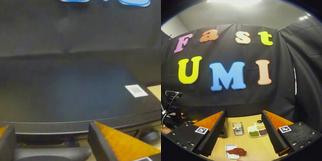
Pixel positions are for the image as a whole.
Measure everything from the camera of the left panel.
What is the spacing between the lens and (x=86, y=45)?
504mm

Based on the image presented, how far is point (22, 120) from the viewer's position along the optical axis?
0.188 metres

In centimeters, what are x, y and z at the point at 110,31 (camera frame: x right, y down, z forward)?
(10.3, -17.7, 50.5)

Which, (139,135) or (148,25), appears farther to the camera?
(148,25)

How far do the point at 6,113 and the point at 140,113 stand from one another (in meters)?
0.188

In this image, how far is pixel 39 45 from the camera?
46.1 centimetres

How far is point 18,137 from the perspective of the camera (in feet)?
0.563

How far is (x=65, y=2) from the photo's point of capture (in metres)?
0.421

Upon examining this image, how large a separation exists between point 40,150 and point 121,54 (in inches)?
18.82

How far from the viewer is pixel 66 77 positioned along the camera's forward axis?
310 mm

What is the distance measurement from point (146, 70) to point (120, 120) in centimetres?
49.0

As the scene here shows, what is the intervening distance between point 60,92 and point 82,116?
6.7 cm

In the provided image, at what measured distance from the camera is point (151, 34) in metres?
0.554

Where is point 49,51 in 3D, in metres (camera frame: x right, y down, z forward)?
(-0.093, -0.101, 0.479)

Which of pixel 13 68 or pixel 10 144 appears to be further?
pixel 13 68

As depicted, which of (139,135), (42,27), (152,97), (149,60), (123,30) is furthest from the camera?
(149,60)

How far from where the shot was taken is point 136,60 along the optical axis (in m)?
0.589
